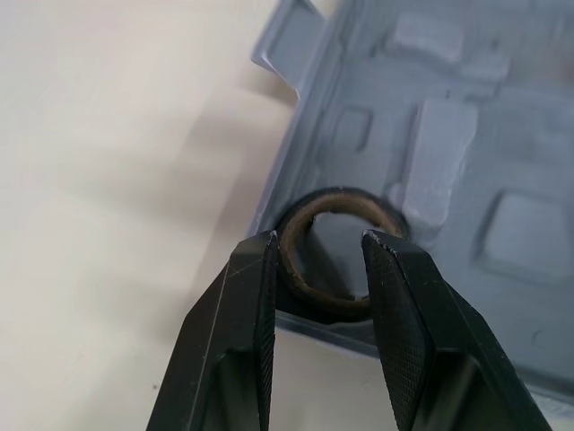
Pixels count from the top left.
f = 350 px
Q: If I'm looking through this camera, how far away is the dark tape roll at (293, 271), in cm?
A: about 10.4 centimetres
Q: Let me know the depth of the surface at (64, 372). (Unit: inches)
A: about 4.1 inches
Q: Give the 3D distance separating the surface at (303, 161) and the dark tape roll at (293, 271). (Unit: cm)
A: about 4.0 centimetres
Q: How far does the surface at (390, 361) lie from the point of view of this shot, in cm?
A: about 7.4 centimetres
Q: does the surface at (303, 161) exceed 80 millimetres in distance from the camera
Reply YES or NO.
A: YES
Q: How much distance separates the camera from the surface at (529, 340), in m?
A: about 0.101 metres
